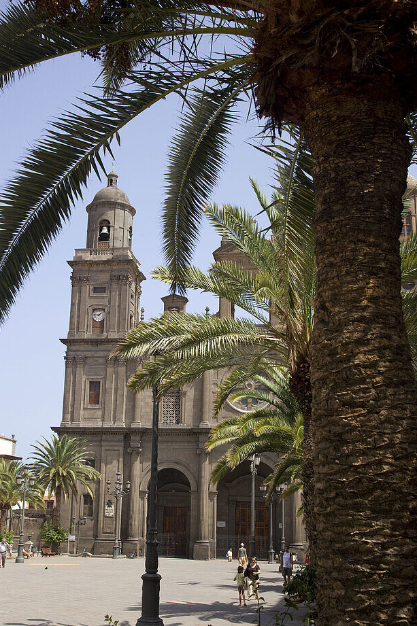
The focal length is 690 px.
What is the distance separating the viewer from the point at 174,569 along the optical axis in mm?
33020

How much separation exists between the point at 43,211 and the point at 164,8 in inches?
82.1

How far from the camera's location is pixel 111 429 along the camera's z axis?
4640 centimetres

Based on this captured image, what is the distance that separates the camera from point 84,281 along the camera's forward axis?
49.8 m

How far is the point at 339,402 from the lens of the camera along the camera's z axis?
3631 millimetres

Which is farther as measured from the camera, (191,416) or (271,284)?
(191,416)

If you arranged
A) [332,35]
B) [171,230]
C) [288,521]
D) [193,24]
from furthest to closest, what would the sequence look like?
[288,521] > [171,230] > [193,24] > [332,35]

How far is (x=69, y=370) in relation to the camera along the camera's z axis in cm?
4798

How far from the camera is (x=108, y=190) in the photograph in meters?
51.2

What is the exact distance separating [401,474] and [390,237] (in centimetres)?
134

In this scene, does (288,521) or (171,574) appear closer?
(171,574)

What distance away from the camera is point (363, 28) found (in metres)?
4.11

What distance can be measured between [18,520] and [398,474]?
2110 inches

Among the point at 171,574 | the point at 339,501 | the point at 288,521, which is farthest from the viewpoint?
the point at 288,521

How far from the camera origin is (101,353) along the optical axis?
47.6 meters

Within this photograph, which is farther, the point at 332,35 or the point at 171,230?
the point at 171,230

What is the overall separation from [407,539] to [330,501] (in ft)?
1.32

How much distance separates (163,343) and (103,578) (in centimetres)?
1650

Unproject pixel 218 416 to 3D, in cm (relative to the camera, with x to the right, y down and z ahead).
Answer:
(68, 700, 4626)

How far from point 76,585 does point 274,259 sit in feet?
50.1

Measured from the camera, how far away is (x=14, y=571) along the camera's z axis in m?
29.1

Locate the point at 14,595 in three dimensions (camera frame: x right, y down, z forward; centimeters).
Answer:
(-537, 784, 1892)

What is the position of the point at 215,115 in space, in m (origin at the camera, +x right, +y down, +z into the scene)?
(0.07, -2.15, 7.47)
